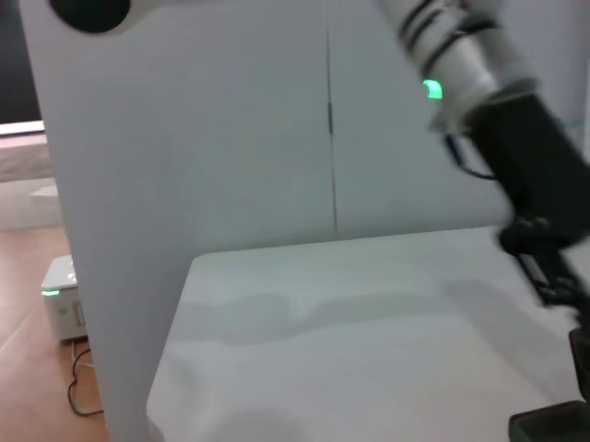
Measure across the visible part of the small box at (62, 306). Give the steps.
Real size ≈ 28.3 cm
Edges: (53, 260), (70, 340)
Size in the image = √((70 - 53)² + (340 - 260)²) = 82 px
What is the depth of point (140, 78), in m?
0.697
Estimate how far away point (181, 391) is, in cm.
46.7
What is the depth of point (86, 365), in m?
1.649
